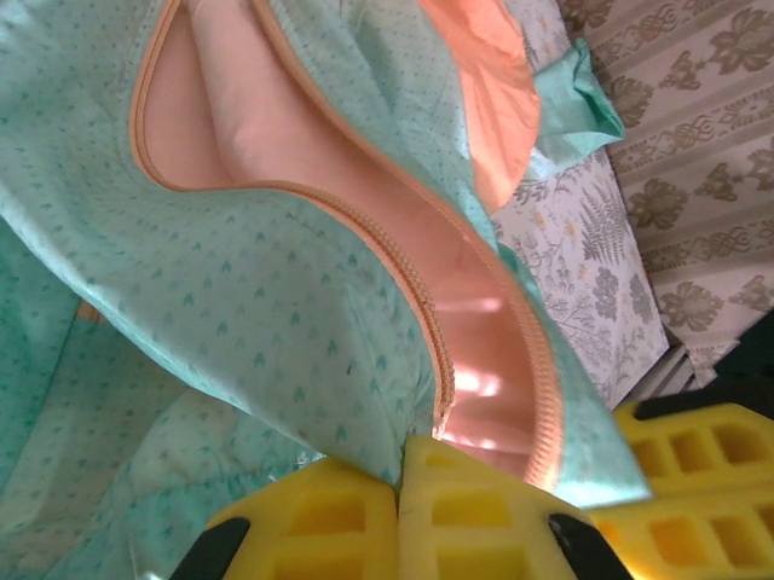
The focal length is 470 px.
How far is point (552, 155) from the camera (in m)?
0.45
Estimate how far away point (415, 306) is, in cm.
9.3
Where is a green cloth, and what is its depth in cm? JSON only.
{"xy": [578, 117], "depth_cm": 53.7}
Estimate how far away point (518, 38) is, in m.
0.41
